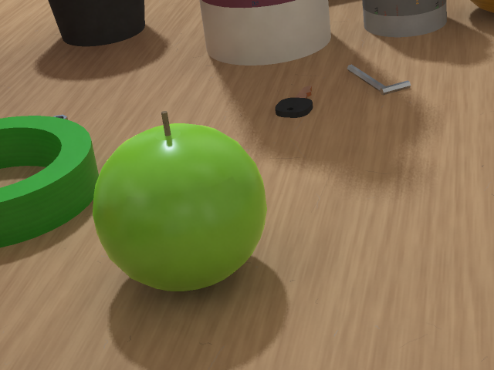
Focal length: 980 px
**Question:** What's the camera depth reading for the hex key at (377,83), in centimeters? Digits only.
**Answer:** 59.2

**Question:** Can you measure point (206,254) to the hex key at (377,83), in centimeters? Digits only.
**Answer:** 23.9

**Question:** At what distance from the camera does point (116,210) appear, in centimeters? Digits only.
**Answer:** 39.3

**Question:** Point (8,334) is how far from point (108,265), in centimeters? Digits only.
**Answer:** 5.9

**Question:** Does point (229,129) fall at a range of less than 100 centimeters from the camera? Return a boolean.
**Answer:** True

**Question:** At what distance from the camera does point (108,265) appear, in centimeters? Digits only.
**Answer:** 45.1

